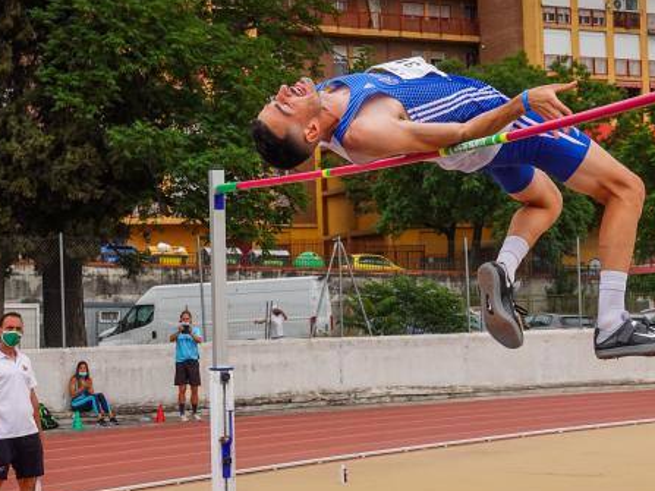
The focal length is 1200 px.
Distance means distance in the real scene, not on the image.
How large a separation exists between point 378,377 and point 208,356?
3.02m

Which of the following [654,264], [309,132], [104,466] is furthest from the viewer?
[654,264]

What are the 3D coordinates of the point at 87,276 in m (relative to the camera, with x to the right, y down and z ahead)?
(-4.42, 0.57, 22.44)

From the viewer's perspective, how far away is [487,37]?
2079 inches

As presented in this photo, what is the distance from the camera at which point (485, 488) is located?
36.2ft

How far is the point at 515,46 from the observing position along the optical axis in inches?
2006

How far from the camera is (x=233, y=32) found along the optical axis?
2193 centimetres

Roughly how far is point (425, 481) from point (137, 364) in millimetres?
8327

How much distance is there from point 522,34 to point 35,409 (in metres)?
44.5

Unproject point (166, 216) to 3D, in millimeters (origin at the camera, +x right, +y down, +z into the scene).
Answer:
(-2780, -505, 21000)

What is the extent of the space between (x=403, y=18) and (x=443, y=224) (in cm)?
1386

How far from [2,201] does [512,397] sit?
9161mm

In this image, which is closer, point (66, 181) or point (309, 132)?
point (309, 132)

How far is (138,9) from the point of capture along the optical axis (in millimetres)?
18874

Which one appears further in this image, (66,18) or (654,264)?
(654,264)

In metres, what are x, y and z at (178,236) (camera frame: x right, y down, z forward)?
(-5.86, -0.34, 47.74)

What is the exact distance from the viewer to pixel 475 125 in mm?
4624

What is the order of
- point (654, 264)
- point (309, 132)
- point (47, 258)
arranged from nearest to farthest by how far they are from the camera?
1. point (309, 132)
2. point (47, 258)
3. point (654, 264)

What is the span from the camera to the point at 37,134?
761 inches

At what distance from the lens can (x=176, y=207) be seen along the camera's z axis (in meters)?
20.5

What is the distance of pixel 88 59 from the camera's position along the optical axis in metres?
19.1

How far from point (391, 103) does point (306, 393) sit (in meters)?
15.5

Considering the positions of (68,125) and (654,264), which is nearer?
(68,125)
